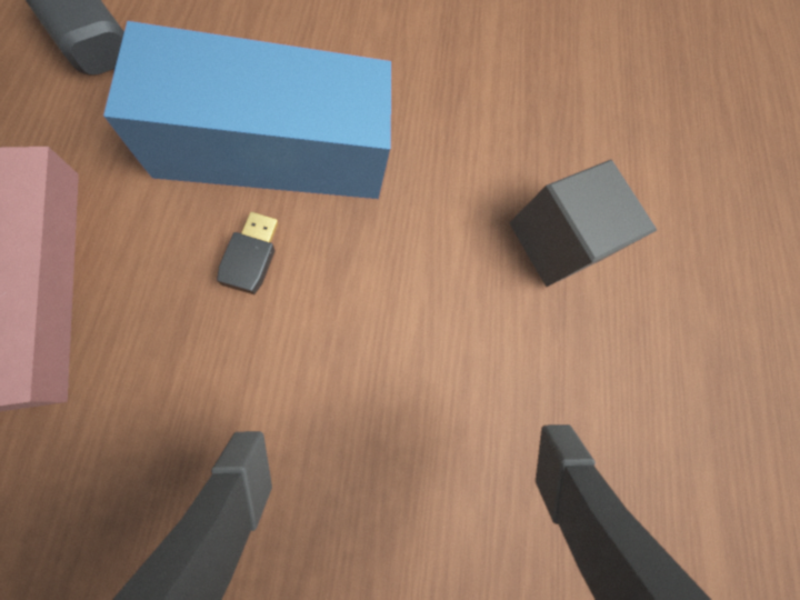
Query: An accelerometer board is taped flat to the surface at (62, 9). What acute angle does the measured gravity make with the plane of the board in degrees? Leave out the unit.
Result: 90
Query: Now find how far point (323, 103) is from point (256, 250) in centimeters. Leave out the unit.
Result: 6.6
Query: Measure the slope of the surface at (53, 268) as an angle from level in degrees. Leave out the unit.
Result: 90
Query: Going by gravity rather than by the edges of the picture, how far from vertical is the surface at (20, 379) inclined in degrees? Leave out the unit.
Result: 90
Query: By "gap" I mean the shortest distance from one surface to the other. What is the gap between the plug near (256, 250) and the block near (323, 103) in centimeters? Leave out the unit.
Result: 1.6
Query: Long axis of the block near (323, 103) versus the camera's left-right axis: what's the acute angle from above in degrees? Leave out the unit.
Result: 0
